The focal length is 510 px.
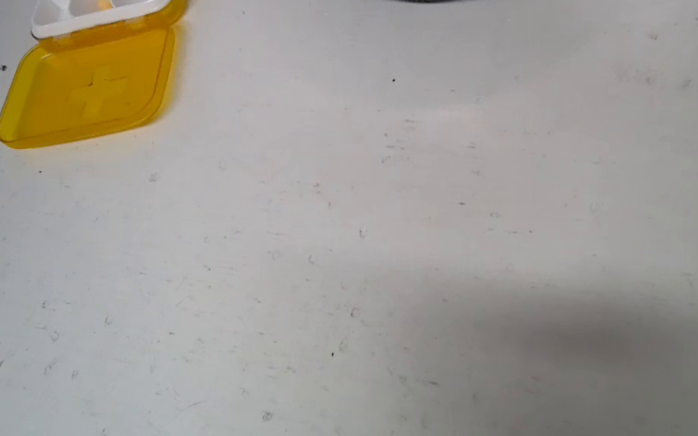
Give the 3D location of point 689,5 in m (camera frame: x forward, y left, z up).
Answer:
(0.228, -0.160, 0.093)

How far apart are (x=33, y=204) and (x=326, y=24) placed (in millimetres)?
180

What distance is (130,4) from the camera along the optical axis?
1.052 ft

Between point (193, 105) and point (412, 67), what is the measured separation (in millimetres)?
121

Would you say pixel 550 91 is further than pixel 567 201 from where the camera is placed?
Yes

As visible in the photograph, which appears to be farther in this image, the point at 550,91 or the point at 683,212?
the point at 550,91

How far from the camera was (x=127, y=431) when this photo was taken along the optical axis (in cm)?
21.9

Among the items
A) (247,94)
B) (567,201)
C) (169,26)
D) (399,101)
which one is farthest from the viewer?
(169,26)

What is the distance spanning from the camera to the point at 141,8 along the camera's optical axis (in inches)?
12.51

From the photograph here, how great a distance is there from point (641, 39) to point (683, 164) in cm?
6.5

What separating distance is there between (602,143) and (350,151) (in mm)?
114

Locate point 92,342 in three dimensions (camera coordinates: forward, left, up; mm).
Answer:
(243, 113, -53)

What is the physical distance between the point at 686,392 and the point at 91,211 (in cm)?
27.8

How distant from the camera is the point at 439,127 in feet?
0.785

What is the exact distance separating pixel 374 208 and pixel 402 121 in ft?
0.149

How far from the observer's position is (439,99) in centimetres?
24.6

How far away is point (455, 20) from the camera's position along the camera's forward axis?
265 millimetres

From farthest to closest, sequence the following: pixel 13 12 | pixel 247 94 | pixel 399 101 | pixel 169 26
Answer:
pixel 13 12 → pixel 169 26 → pixel 247 94 → pixel 399 101

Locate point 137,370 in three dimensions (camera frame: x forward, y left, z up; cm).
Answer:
(23.0, 8.9, -6.1)

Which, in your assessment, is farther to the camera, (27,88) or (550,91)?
(27,88)

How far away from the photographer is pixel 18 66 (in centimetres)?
33.3

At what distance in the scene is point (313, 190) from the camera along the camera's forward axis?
0.245 m

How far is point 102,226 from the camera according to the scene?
27.3 centimetres
